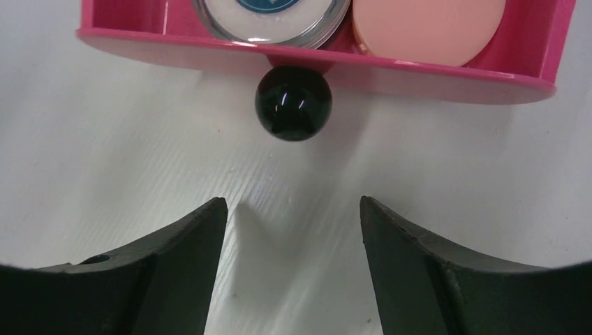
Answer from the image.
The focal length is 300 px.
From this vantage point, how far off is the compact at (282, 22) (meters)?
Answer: Looks like 0.111 m.
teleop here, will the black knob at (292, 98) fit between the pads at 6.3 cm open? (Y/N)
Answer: Y.
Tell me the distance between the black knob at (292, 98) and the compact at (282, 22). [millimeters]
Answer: Roughly 28 mm.
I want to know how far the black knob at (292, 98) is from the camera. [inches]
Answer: Its depth is about 4.3 in.
